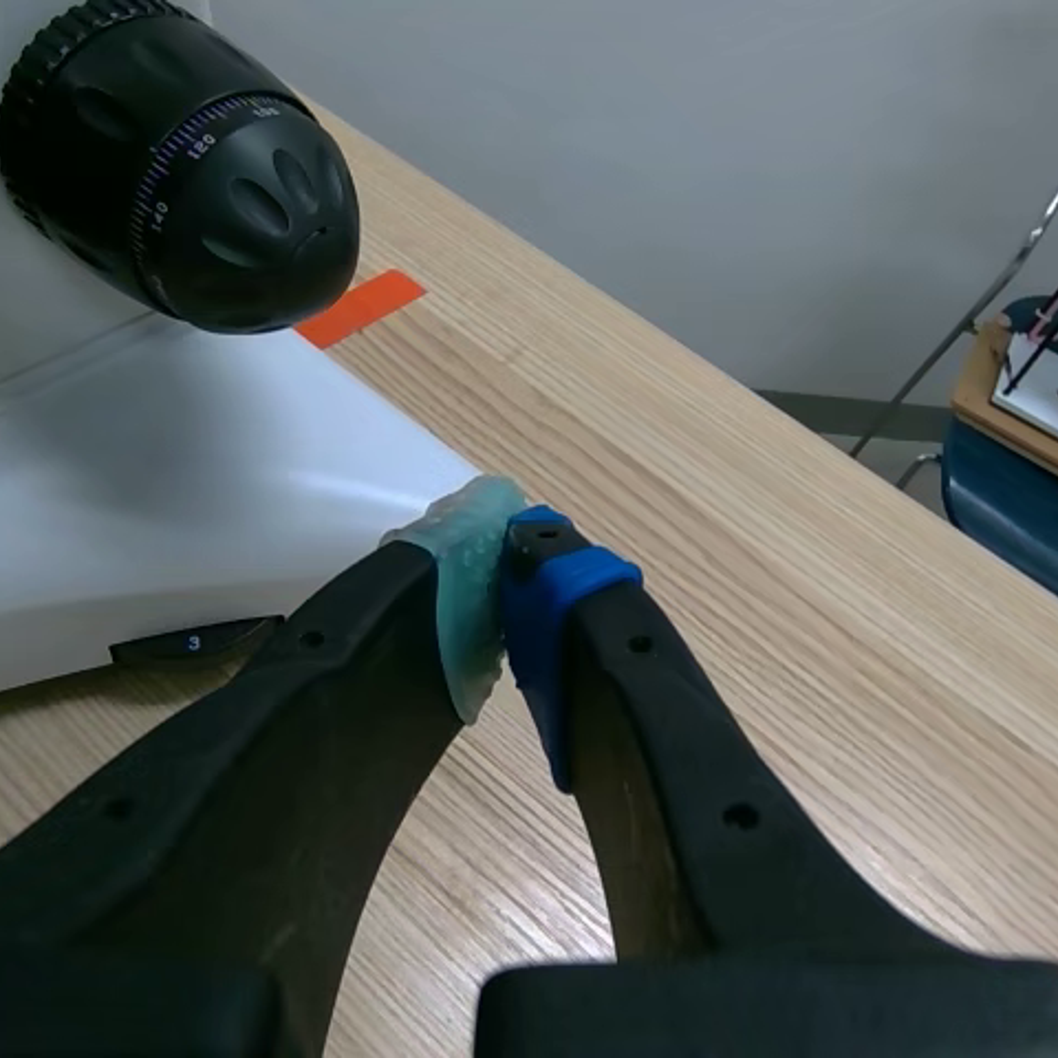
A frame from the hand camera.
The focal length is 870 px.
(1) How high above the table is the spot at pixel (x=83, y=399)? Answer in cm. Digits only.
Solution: 6.5
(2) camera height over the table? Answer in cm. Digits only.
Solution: 23.4
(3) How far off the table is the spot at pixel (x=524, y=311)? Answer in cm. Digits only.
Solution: 0.0
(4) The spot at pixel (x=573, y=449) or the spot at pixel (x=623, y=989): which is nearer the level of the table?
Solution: spot at pixel (x=573, y=449)
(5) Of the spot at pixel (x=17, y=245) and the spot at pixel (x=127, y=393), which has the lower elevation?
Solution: spot at pixel (x=127, y=393)
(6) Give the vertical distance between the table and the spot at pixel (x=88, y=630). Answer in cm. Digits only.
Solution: 3.1
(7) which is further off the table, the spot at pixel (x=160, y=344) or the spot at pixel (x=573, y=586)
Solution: spot at pixel (x=573, y=586)
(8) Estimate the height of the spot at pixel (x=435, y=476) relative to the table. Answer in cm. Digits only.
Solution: 4.7
